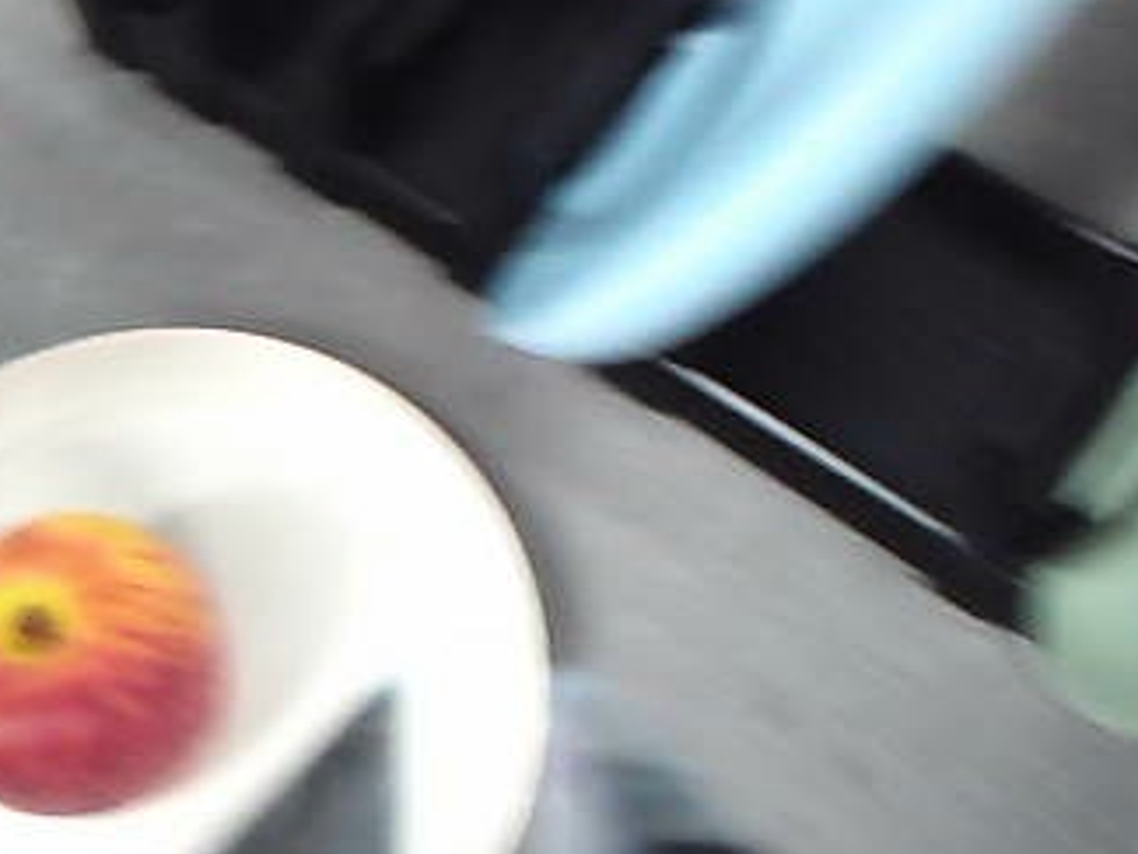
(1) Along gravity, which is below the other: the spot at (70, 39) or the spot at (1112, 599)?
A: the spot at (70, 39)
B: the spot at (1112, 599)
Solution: A
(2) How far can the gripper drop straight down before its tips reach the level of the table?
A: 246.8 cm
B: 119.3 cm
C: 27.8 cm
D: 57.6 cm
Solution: C
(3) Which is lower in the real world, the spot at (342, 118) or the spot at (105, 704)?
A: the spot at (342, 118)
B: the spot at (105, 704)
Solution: A
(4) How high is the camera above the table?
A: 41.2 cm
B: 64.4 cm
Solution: A
